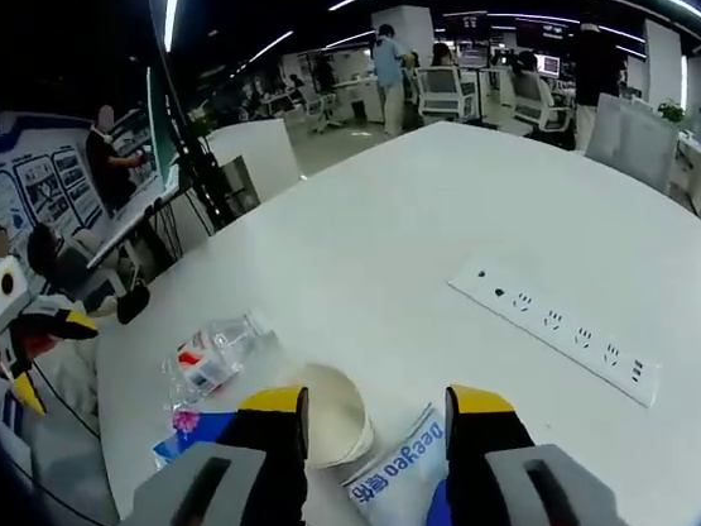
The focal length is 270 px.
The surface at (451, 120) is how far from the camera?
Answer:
About 236.3 cm
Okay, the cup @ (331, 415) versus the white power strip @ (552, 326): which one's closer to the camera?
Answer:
The cup
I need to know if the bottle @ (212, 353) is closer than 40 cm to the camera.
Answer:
Yes
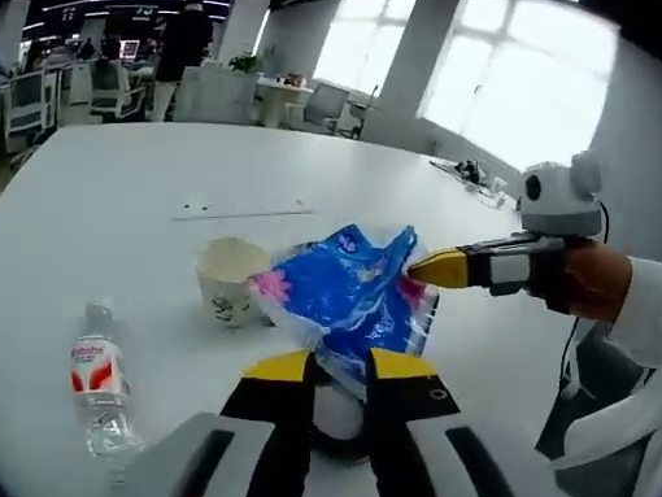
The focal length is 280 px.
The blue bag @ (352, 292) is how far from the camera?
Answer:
About 17.3 cm
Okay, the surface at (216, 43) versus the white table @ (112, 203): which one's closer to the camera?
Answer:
The white table @ (112, 203)
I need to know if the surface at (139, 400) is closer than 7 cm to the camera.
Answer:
No
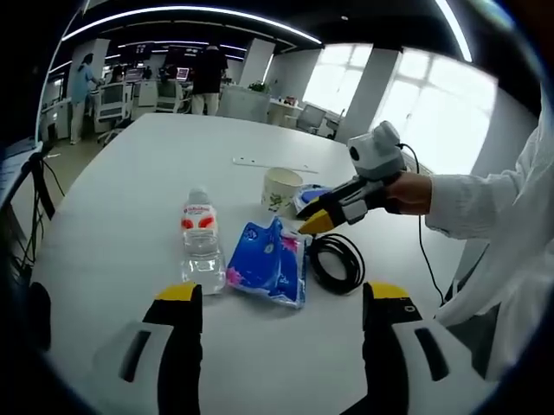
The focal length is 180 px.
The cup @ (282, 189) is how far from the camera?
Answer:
About 31.3 cm
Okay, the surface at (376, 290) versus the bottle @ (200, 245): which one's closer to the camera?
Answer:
The surface at (376, 290)
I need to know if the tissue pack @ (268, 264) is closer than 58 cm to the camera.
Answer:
Yes
